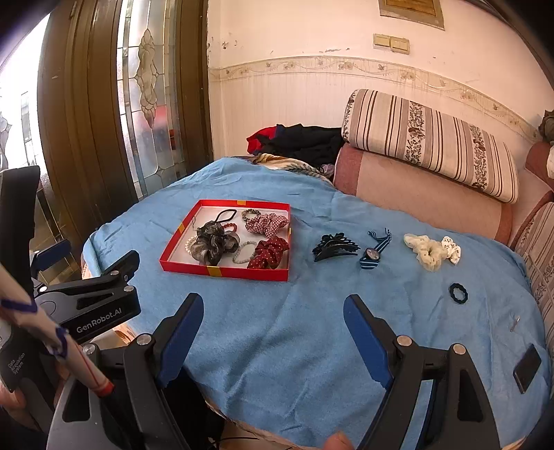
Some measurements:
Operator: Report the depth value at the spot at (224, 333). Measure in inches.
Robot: 11.8 in
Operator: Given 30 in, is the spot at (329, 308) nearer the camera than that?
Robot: yes
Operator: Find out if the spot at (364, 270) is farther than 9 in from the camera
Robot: yes
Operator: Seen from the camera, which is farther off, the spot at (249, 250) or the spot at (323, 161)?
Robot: the spot at (323, 161)
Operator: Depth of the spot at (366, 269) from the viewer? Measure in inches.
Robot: 16.8 in
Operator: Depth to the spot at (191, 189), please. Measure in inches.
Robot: 28.6 in
